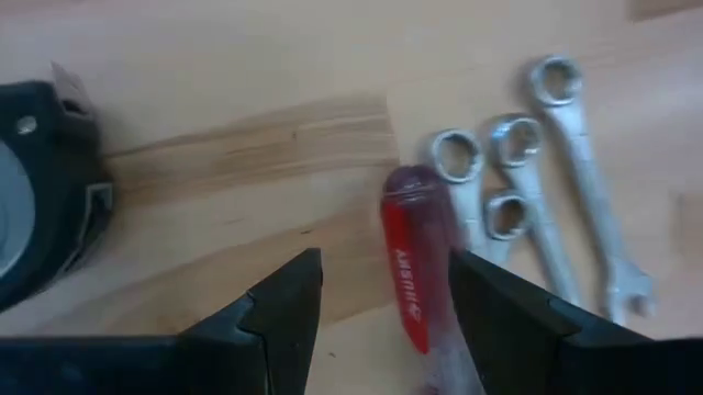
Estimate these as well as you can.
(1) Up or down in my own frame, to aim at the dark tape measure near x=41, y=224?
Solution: Up.
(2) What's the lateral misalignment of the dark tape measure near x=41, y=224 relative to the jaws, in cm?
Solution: 9.4 centimeters left.
